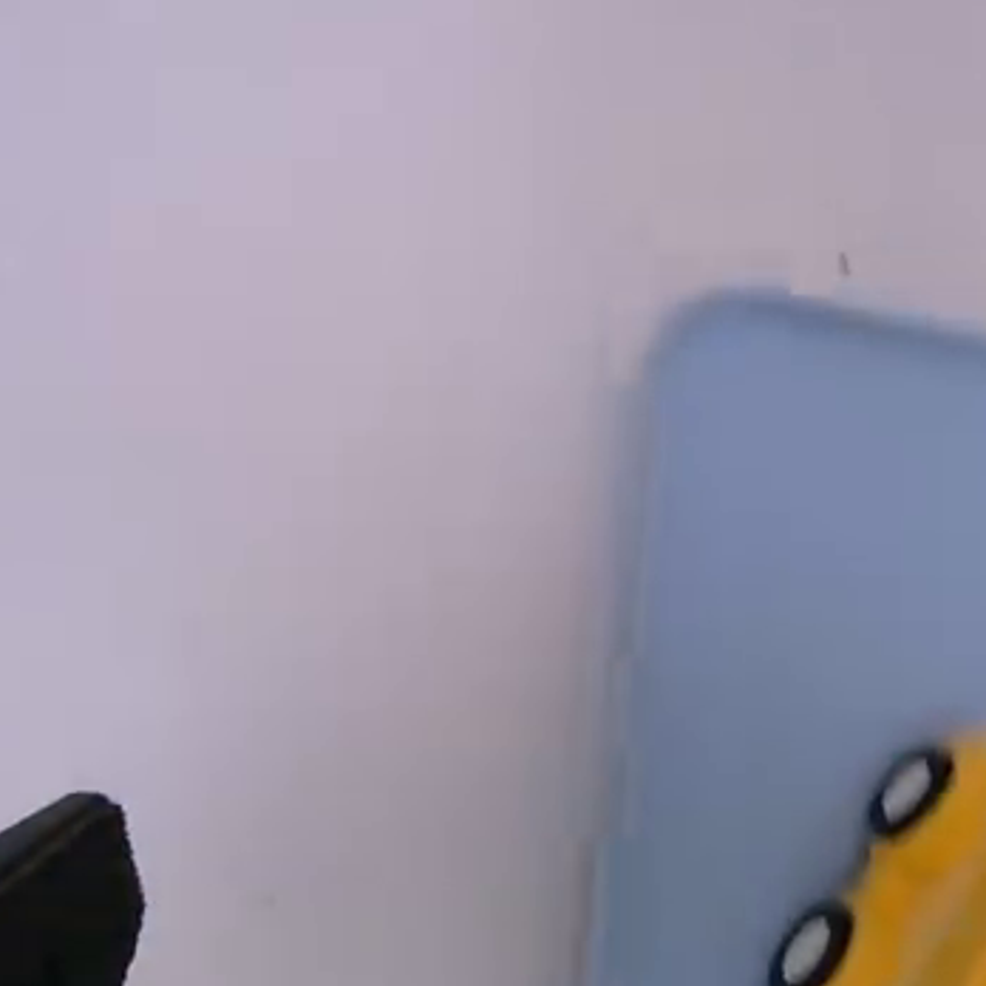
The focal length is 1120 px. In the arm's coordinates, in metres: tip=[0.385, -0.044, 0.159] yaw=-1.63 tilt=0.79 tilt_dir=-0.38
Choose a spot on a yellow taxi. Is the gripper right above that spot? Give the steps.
Yellow taxi: pixel (956, 905)
Spot straight below the gripper: (432, 803)
Error right in the picture ≈ 0.123 m
Error up in the picture ≈ -0.025 m
Picture right, in the arm's axes = (cos(yaw), sin(yaw)) = (cos(-1.63), sin(-1.63)) = (-0.059, -0.998)
Picture up, in the arm's axes = (-sin(yaw), cos(yaw)) = (0.998, -0.059)
Move = error right × picture right + error up × picture up = 0.123 × (-0.059, -0.998) + (-0.025) × (0.998, -0.059) = (-0.032, -0.121) m
New position = tip + move = (0.385, -0.044) + (-0.032, -0.121) = (0.353, -0.165) m
Length of the move = √((-0.032)² + (-0.121)²) = 0.125 m
Lined up (within 0.02 m)? 0.125 ≥ 0.02, so no
